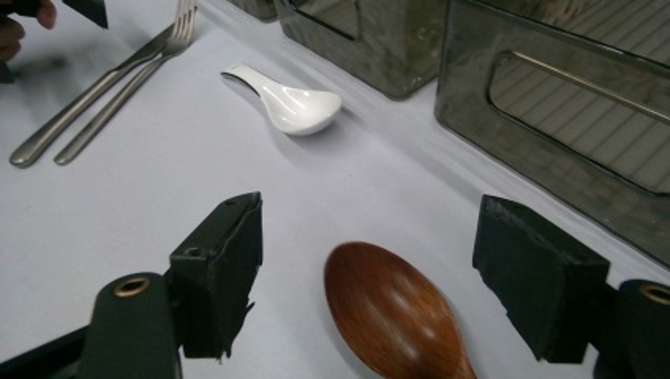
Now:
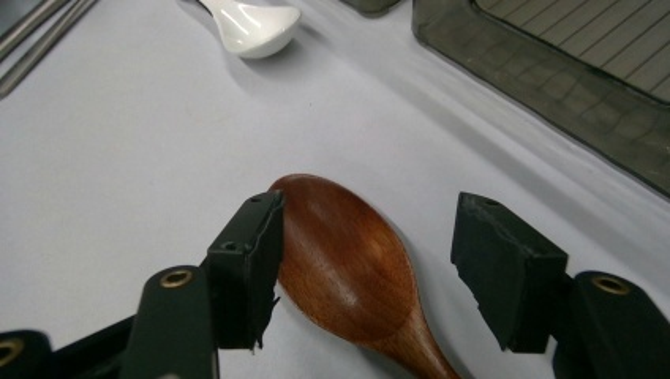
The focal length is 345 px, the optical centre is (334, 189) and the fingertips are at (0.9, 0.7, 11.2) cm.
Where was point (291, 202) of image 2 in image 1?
[347, 265]
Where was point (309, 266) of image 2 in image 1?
[365, 321]
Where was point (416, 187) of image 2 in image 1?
[449, 251]
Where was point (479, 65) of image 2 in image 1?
[493, 146]
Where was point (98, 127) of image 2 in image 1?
[158, 191]
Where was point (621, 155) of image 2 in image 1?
[618, 226]
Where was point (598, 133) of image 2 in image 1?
[598, 207]
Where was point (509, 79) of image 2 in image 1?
[520, 160]
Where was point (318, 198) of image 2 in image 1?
[371, 262]
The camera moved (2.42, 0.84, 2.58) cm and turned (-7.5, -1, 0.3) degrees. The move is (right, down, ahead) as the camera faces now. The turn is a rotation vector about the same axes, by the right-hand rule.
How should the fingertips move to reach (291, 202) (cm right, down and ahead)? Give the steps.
Same point in image 1: (347, 265)
Lens distortion: small
Without the rotation = (347, 265) rotated by (7.5, 1, -0.3) degrees = (353, 219)
Shift in x = 353 - 291 = 62 px
Pixels from centre = 353 - 334 = 19 px
Depth = (focal length * move right - pixels from centre * move ahead) / shift = (345 * 2.42 - 19 * 2.58) / 62 = (834.9 - 49.02) / 62 = 785.88 / 62 = 12.7 cm
Right of the camera = (x - centre x) * depth / focal length = (291 - 334) * 12.7 / 345 = -1.6 cm
Down from the camera = (y - centre y) * depth / focal length = (202 - 189) * 12.7 / 345 = 0.5 cm
Offset = (right, down, depth) - fingertips = (-1.6, 0.5, 12.7) - (0.9, 0.7, 11.2) = (-2.5, -0.2, 1.5) cm
Would closing now pinch that exact spot? maybe
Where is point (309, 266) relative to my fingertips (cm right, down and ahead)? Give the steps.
Same point in image 1: (365, 321)
Lens distortion: small
Without the rotation = (365, 321) rotated by (7.5, 1, -0.3) degrees = (370, 271)
Shift in x = 370 - 309 = 61 px
Pixels from centre = 370 - 334 = 36 px
Depth = (focal length * move right - pixels from centre * move ahead) / shift = (345 * 2.42 - 36 * 2.58) / 61 = (834.9 - 92.88) / 61 = 742.02 / 61 = 12.2 cm
Right of the camera = (x - centre x) * depth / focal length = (309 - 334) * 12.2 / 345 = -0.9 cm
Down from the camera = (y - centre y) * depth / focal length = (266 - 189) * 12.2 / 345 = 2.7 cm
Offset = (right, down, depth) - fingertips = (-0.9, 2.7, 12.2) - (0.9, 0.7, 11.2) = (-1.8, 2.0, 1.0) cm
Would closing now pinch that exact spot? no
